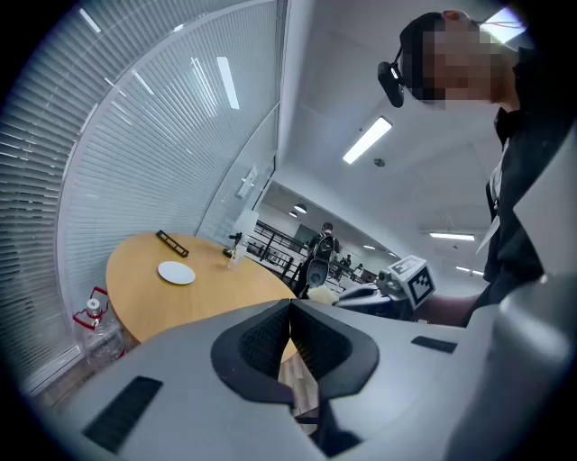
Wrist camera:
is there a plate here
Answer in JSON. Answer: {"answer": true}
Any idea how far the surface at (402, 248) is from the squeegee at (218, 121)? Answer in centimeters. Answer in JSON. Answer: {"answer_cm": null}
